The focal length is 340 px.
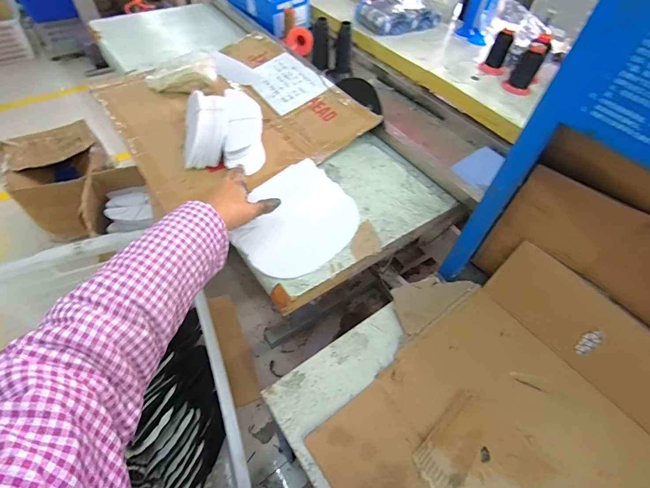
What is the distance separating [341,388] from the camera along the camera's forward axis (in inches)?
19.47

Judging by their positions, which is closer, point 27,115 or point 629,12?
point 629,12

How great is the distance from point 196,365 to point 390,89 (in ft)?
2.65

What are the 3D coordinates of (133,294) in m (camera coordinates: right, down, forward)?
(-0.185, 0.049, 0.331)

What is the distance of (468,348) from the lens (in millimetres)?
539

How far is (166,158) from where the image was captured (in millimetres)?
670

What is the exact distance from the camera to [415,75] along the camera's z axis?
0.88 m

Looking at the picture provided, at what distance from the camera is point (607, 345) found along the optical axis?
1.592ft

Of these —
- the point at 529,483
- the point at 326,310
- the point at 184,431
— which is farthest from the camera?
the point at 326,310

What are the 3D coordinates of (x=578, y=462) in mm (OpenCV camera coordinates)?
(331, 285, 445)

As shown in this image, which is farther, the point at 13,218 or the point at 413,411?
the point at 13,218

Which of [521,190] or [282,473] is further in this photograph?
[282,473]

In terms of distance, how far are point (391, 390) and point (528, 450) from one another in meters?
0.19

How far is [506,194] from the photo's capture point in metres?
0.46

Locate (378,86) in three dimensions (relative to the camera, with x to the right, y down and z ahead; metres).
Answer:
(0.139, -0.411, 0.891)

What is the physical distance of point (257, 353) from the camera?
1.20 m

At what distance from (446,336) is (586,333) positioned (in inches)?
7.67

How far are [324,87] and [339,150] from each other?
0.703ft

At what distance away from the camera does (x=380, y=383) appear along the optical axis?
494 mm

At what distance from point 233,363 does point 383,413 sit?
51.4 cm

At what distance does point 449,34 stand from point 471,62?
0.20 meters

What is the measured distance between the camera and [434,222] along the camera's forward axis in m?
0.65

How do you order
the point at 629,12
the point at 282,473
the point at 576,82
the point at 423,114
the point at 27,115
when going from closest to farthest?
the point at 629,12
the point at 576,82
the point at 423,114
the point at 282,473
the point at 27,115
